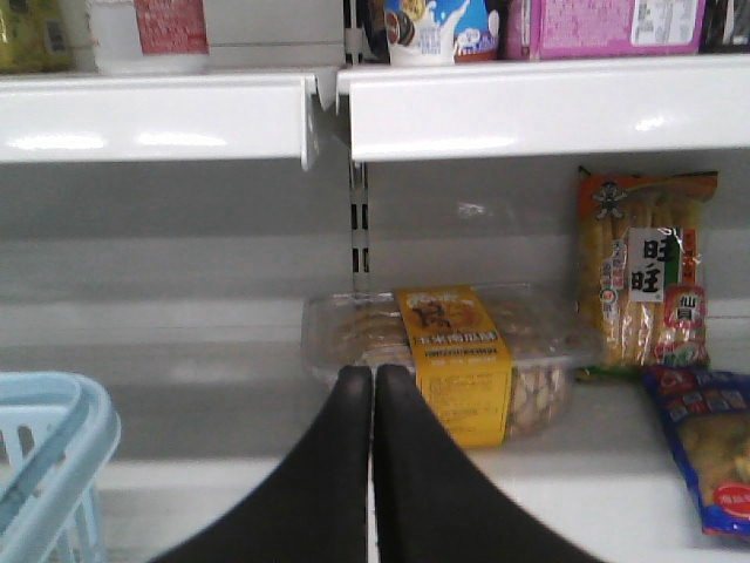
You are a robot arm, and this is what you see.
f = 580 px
Q1. How far and in which direction is the yellow label from the gripper's fingertips? Give it as x, y, z in cm using camera axes x right, y down, z forward.
A1. (6.5, 3.6, 32.2)

